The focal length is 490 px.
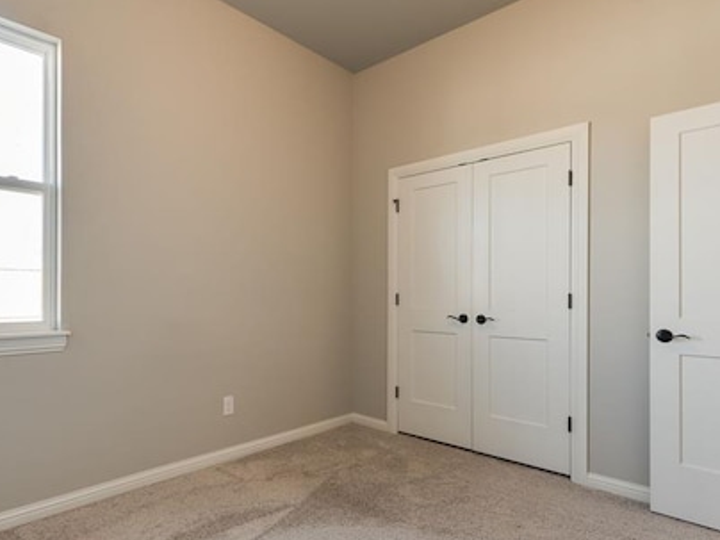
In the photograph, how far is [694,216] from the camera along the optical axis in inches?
102

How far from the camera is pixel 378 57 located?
3985 mm

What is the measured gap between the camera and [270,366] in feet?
11.2

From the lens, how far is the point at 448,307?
143 inches

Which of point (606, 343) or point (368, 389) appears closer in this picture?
point (606, 343)

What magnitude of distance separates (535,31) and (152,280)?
9.27 feet

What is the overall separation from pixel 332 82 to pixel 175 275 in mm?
2176

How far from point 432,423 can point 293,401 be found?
1.05 meters

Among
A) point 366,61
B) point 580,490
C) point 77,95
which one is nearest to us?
point 77,95

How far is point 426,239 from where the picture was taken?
12.3ft

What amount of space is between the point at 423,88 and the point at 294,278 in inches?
67.9

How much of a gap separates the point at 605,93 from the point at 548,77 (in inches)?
14.3

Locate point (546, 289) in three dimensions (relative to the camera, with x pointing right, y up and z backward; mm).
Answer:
(1137, -130, -3202)

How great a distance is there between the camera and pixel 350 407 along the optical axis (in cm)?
413

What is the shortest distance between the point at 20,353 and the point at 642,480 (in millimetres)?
3285

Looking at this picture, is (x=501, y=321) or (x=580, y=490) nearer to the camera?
(x=580, y=490)

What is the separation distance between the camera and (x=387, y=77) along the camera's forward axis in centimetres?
402

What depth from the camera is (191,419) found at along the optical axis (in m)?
2.87

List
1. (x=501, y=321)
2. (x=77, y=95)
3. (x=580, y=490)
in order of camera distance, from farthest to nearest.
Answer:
1. (x=501, y=321)
2. (x=580, y=490)
3. (x=77, y=95)

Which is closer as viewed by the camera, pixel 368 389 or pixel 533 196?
pixel 533 196

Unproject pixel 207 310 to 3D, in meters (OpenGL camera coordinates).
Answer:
(-0.99, -0.26, -3.01)

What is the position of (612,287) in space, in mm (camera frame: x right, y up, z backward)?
(1403, -109, -2953)

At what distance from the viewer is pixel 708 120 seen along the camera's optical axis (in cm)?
258
